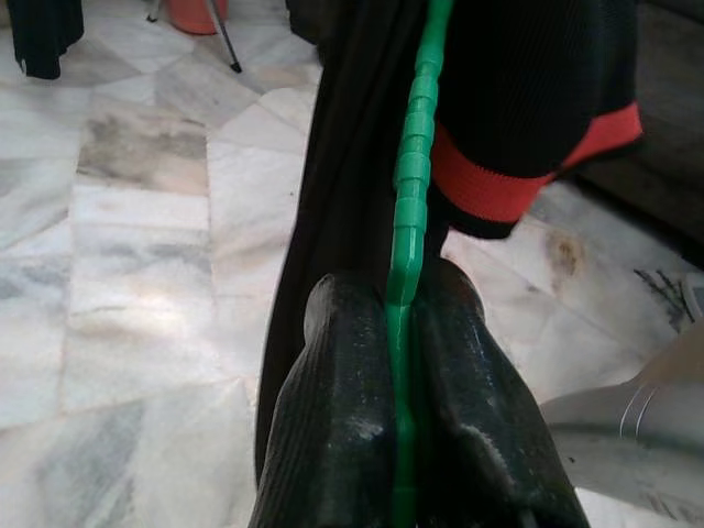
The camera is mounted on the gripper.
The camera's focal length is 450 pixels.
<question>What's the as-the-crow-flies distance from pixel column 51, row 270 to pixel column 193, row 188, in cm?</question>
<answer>Close to 35.3 centimetres.</answer>
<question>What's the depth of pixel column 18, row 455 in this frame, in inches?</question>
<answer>Close to 27.5 inches.</answer>
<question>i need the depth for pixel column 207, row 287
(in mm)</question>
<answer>Pixel column 207, row 287 sits about 939 millimetres away.</answer>
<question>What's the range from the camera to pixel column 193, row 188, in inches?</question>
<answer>42.7 inches or so.</answer>
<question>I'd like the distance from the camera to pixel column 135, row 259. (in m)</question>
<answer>Estimated at 0.938 metres.</answer>
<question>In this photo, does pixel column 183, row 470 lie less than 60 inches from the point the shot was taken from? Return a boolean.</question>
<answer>True</answer>
